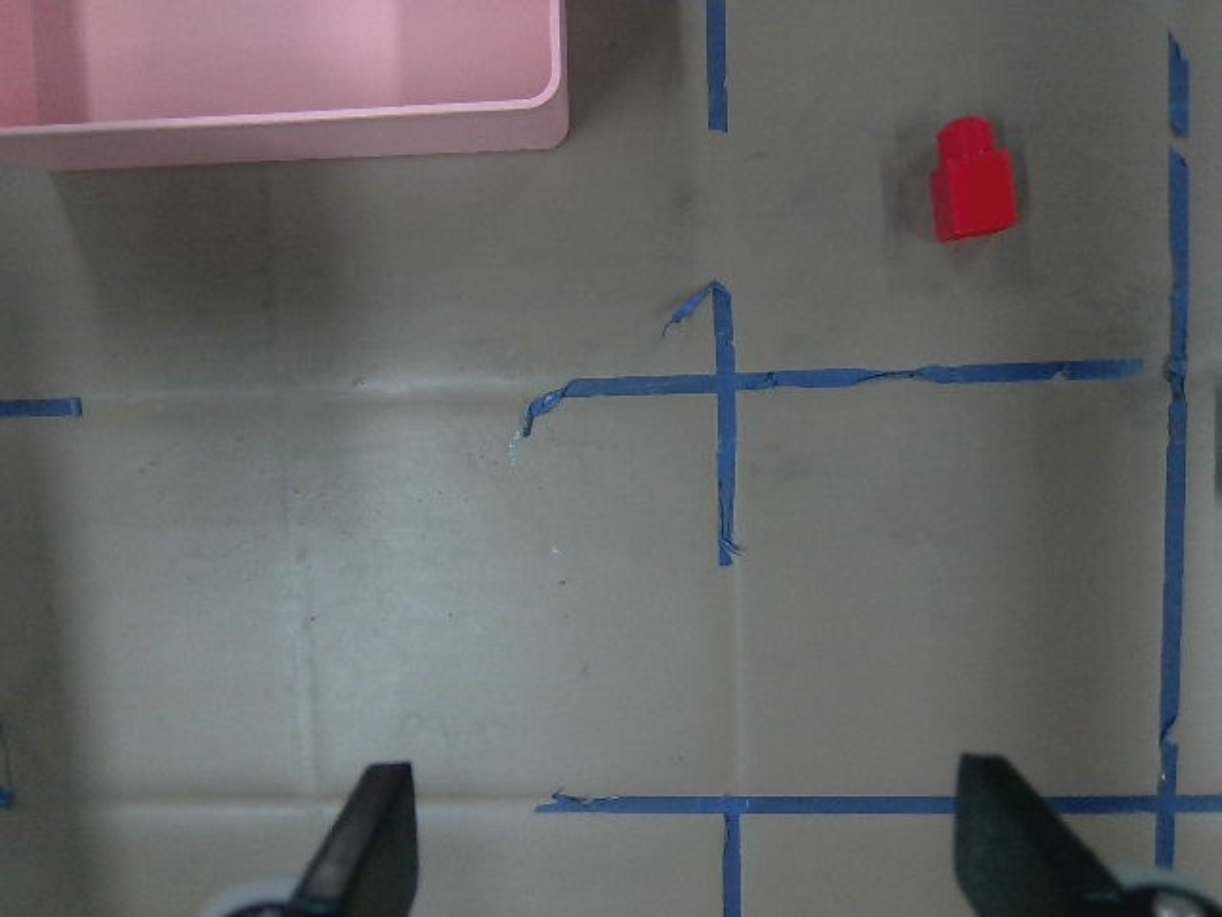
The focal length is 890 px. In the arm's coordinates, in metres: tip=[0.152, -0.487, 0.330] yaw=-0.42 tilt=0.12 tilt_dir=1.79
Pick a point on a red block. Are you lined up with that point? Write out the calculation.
Red block: pixel (969, 176)
Spot straight below the gripper: (681, 551)
Offset right in the image ≈ 0.145 m
Offset up in the image ≈ 0.190 m
Image right, in the arm's axes = (cos(yaw), sin(yaw)) = (cos(-0.42), sin(-0.42)) = (0.913, -0.408)
Image up, in the arm's axes = (-sin(yaw), cos(yaw)) = (0.408, 0.913)
Move = offset right × image right + offset up × image up = 0.145 × (0.913, -0.408) + 0.190 × (0.408, 0.913) = (0.210, 0.114) m
Target = tip + move = (0.152, -0.487) + (0.210, 0.114) = (0.362, -0.373) m
Length of the move = √(0.210² + 0.114²) = 0.239 m
Lined up (within 0.02 m)? 0.239 ≥ 0.02, so no
